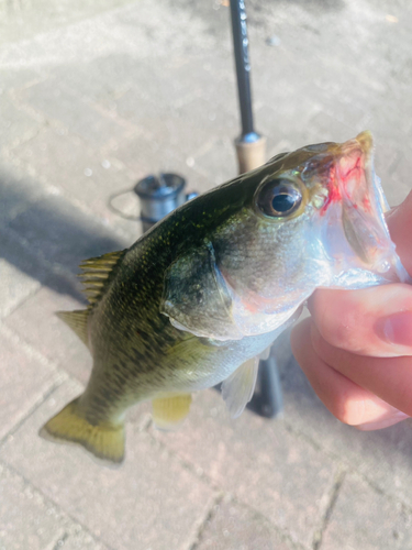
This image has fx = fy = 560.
- the fish depth: 19.6 cm
- distance from camera to the spot at pixel [243, 310]: 19.7 cm
- Distance (the spot at pixel [330, 307], the fish at pixel [222, 289]): 3.9 cm
- distance from camera to the spot at pixel [213, 243]: 19.5 cm
- the spot at pixel [330, 307] observed depth: 19.7 cm
- camera depth of the spot at pixel [355, 263]: 17.6 cm
- the spot at pixel [213, 243]–the spot at pixel [355, 263] distance: 4.9 cm
